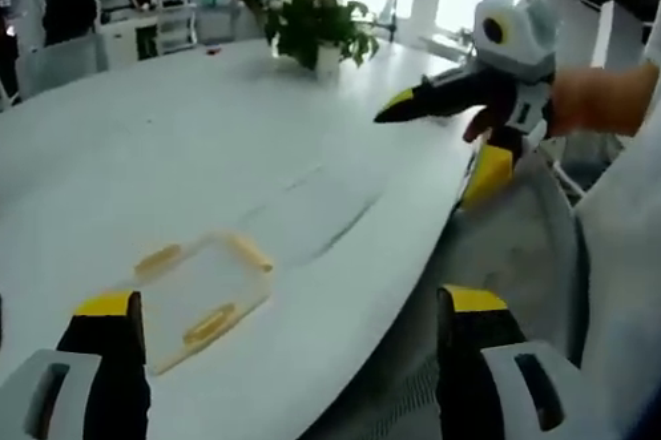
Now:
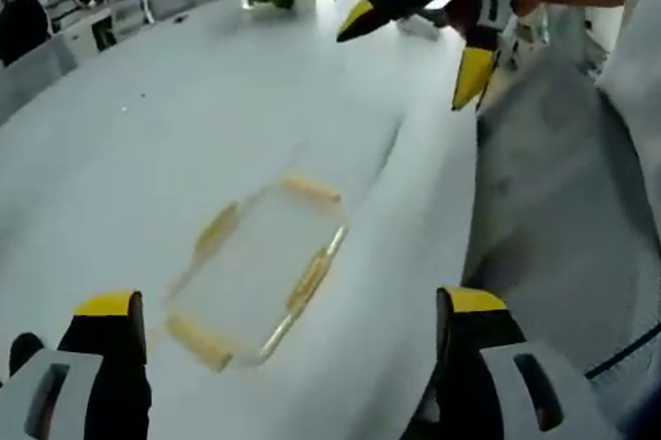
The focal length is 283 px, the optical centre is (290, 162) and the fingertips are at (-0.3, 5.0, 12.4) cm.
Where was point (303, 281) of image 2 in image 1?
[201, 326]
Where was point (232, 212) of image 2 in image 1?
[175, 250]
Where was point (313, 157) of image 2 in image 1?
[265, 223]
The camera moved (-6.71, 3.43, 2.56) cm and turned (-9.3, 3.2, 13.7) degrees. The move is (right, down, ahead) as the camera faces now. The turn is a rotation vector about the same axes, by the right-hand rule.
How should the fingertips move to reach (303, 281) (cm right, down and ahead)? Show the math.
Match in image 1: (201, 326)
Lens distortion: too large to triangulate
Estimated depth: about 20.1 cm
Right of the camera: about 1.0 cm
Down from the camera: about 9.0 cm
Offset = (right, down, depth) - fingertips = (1.0, 9.0, 20.1) - (-0.3, 5.0, 12.4) = (1.3, 4.0, 7.7) cm
Between the fingers? no
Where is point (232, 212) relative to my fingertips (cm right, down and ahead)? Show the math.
Match in image 1: (175, 250)
Lens distortion: too large to triangulate
Estimated depth: about 26.9 cm
Right of the camera: about -5.7 cm
Down from the camera: about 4.9 cm
Offset = (right, down, depth) - fingertips = (-5.7, 4.9, 26.9) - (-0.3, 5.0, 12.4) = (-5.4, -0.1, 14.5) cm
Between the fingers? no
